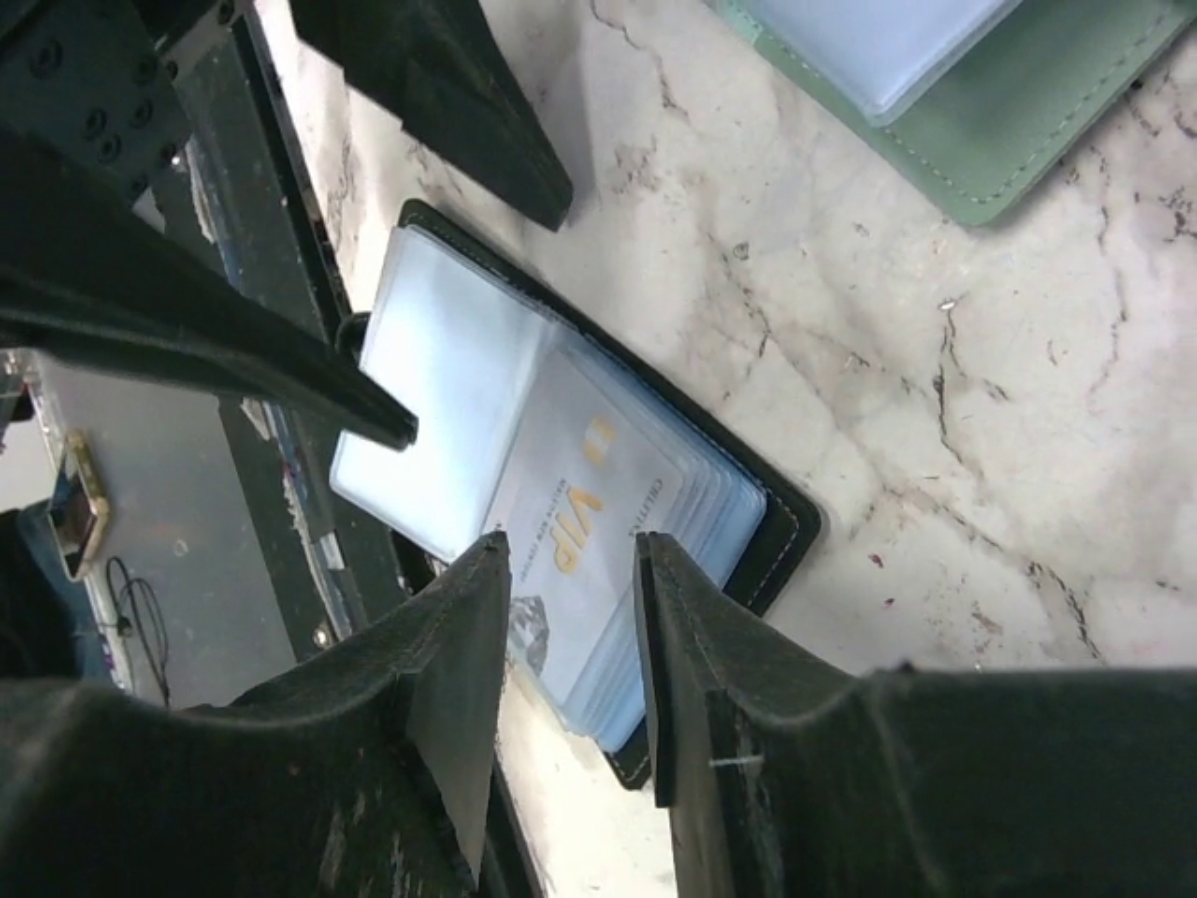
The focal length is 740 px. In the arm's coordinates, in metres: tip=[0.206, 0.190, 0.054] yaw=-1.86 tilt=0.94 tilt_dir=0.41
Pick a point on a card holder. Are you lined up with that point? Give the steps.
Card holder: at (792, 524)
Going straight down, the gripper lands at: (663, 518)
Gap right in the image ≈ 0.029 m
Gap up in the image ≈ 0.001 m
Image right, in the arm's axes = (cos(yaw), sin(yaw)) = (cos(-1.86), sin(-1.86)) = (-0.285, -0.958)
Image up, in the arm's axes = (-sin(yaw), cos(yaw)) = (0.958, -0.285)
Move = gap right × image right + gap up × image up = 0.029 × (-0.285, -0.958) + 0.001 × (0.958, -0.285) = (-0.007, -0.028) m
Target = tip + move = (0.206, 0.190) + (-0.007, -0.028) = (0.199, 0.162) m
Length of the move = √((-0.007)² + (-0.028)²) = 0.029 m
Lined up (within 0.02 m)? 0.029 ≥ 0.02, so no
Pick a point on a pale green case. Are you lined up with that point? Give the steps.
Pale green case: at (982, 135)
Going straight down, the gripper lands at: (663, 518)
Gap right in the image ≈ 0.061 m
Gap up in the image ≈ 0.075 m
Image right, in the arm's axes = (cos(yaw), sin(yaw)) = (cos(-1.86), sin(-1.86)) = (-0.285, -0.958)
Image up, in the arm's axes = (-sin(yaw), cos(yaw)) = (0.958, -0.285)
Move = gap right × image right + gap up × image up = 0.061 × (-0.285, -0.958) + 0.075 × (0.958, -0.285) = (0.054, -0.080) m
Target = tip + move = (0.206, 0.190) + (0.054, -0.080) = (0.260, 0.110) m
Length of the move = √(0.054² + (-0.080)²) = 0.097 m
Lined up (within 0.02 m)? 0.097 ≥ 0.02, so no
